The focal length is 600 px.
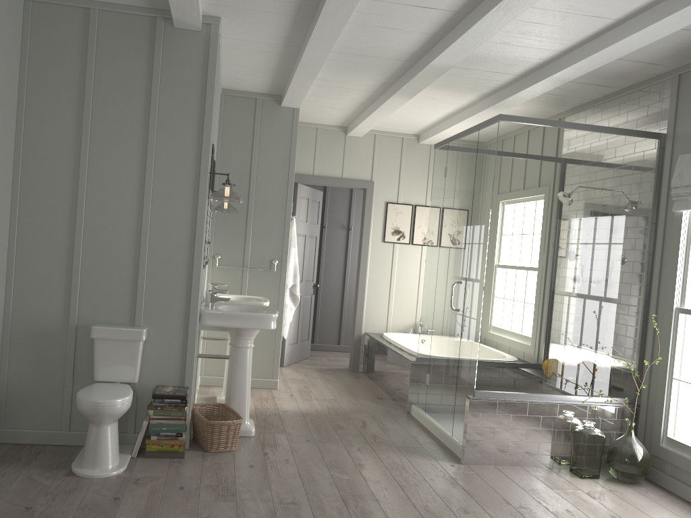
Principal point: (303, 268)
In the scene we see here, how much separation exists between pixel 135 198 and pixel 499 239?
2404 millimetres

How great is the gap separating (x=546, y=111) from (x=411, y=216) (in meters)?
1.93

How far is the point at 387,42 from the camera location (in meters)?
3.98

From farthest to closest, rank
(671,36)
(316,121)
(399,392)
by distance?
(316,121), (399,392), (671,36)

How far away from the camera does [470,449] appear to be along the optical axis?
13.1ft

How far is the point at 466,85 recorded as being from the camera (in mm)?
4825

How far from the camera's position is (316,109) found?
605 centimetres

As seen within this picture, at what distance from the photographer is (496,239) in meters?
4.01

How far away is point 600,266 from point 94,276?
11.1 ft

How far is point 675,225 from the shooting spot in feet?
12.9

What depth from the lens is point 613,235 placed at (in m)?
4.13

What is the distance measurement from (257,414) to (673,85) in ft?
12.6

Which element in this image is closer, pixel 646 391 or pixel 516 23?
pixel 516 23

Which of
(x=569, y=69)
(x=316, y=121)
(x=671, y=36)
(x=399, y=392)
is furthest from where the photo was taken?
(x=316, y=121)

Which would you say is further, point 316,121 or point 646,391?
point 316,121

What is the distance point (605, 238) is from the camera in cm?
412

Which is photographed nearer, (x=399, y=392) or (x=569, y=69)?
(x=569, y=69)

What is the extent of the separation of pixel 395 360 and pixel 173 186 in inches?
114

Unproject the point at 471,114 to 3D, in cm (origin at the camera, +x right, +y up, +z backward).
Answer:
(153, 140, -543)

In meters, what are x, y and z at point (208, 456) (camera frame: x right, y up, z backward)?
(-0.61, -1.19, -3.78)

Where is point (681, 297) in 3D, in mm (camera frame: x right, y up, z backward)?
(2476, -189, -3906)

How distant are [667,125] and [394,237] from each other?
3184 mm

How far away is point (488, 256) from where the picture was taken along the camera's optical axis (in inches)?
158
